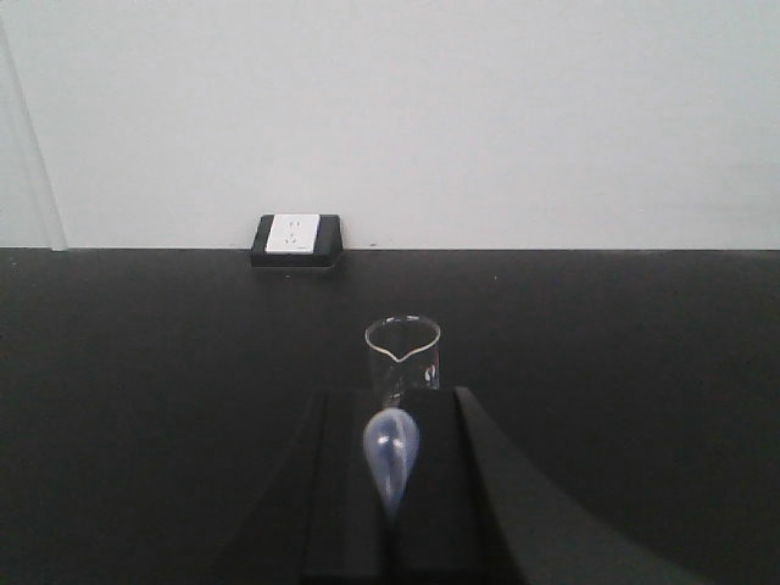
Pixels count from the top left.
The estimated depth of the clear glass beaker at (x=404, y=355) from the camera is 0.62 m.
